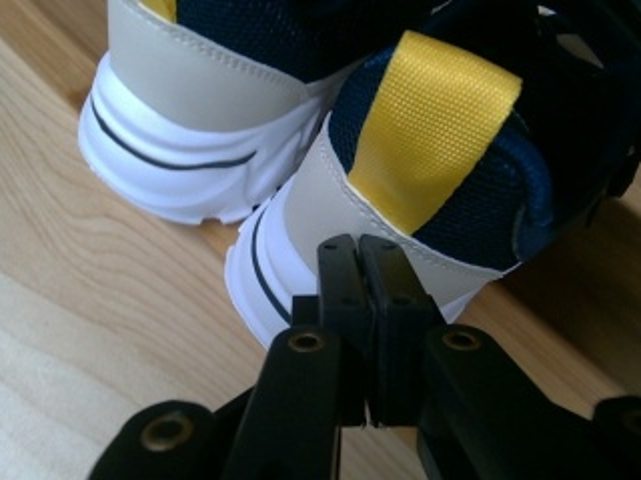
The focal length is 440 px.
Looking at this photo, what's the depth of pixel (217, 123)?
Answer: 140 mm from the camera.
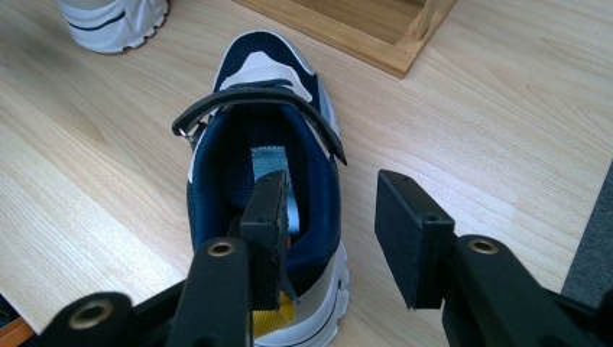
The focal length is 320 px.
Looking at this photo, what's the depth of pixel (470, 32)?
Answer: 281 mm from the camera.
